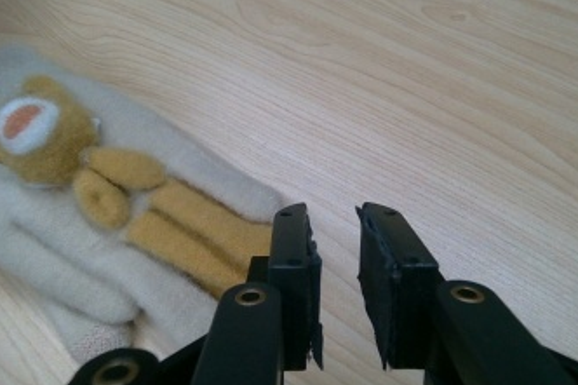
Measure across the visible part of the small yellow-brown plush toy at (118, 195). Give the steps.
Actual span ≈ 3.6 cm
Edge pixels: (99, 225), (147, 153)
Apparent span = √((147 − 99)² + (225 − 153)²) = 87 px
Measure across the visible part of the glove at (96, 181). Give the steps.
Actual span ≈ 9.3 cm
Edge pixels: (30, 284), (144, 109)
Apparent span = √((144 − 30)² + (284 − 109)²) = 209 px
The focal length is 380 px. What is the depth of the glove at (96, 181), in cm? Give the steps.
Depth = focal length × actual span / apparent span = 380 × 9.3 / 209 = 16.9 cm
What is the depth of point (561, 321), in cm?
15.9
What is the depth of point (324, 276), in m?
0.173
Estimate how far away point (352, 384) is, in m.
0.153
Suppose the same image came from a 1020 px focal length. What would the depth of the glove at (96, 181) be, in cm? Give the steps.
Depth = focal length × actual span / apparent span = 1020 × 9.3 / 209 = 45.4 cm
